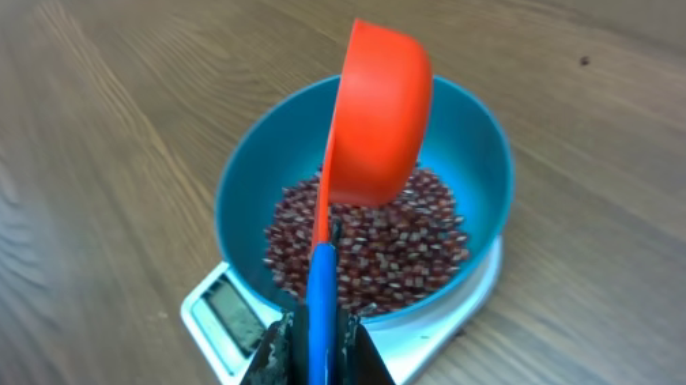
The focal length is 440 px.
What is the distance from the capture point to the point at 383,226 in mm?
283

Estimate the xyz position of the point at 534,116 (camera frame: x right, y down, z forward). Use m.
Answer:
(0.159, -0.064, 0.370)

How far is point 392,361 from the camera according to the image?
26.7 centimetres

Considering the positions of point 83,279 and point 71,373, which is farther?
point 83,279

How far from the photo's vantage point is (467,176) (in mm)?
289

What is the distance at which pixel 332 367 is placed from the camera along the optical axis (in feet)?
0.248

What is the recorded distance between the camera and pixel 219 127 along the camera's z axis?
457 millimetres

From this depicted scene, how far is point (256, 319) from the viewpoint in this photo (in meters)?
0.306

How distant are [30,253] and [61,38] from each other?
1.325ft

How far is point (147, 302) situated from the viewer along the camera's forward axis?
35.8 centimetres

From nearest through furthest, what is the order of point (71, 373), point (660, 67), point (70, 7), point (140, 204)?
point (71, 373)
point (660, 67)
point (140, 204)
point (70, 7)

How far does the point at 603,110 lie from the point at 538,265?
14.9 centimetres

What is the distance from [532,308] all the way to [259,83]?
34.8 cm

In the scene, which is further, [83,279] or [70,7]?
[70,7]

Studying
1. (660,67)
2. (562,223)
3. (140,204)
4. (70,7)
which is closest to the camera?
(562,223)

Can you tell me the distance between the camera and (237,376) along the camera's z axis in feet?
0.959

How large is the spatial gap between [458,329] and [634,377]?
0.098 metres

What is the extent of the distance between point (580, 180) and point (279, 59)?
331 mm

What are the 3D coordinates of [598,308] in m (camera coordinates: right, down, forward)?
(0.158, 0.072, 0.278)

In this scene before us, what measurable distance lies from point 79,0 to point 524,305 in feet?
2.690

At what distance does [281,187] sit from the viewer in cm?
31.6

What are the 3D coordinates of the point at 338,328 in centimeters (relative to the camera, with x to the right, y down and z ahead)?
(-0.1, 2.6, 8.7)

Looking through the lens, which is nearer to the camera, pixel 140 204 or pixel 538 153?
pixel 538 153
